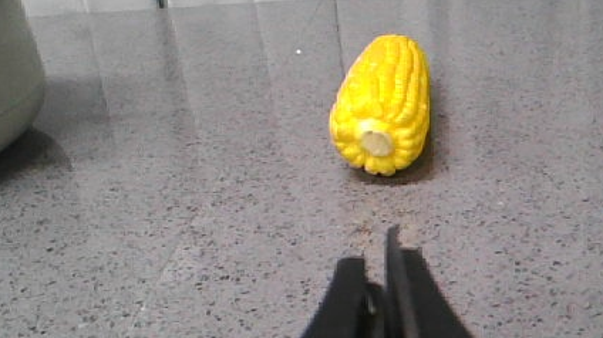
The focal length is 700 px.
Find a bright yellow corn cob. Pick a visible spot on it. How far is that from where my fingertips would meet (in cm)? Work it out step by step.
Where the fingertips would meet: pixel (386, 308), depth ≈ 11.7 cm
Bright yellow corn cob: pixel (380, 111), depth ≈ 34.6 cm
Ahead = object depth − fingertip depth = 34.6 − 11.7 = 22.9 cm
Right of the fingertips ≈ 0.3 cm
Down from the fingertips ≈ -3.5 cm
Total distance = √(ahead² + right² + down²) = √(22.9² + 0.3² + (-3.5)²) = 23.2 cm
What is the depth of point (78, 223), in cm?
34.9
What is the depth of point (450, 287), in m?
0.275
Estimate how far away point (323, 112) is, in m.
0.460
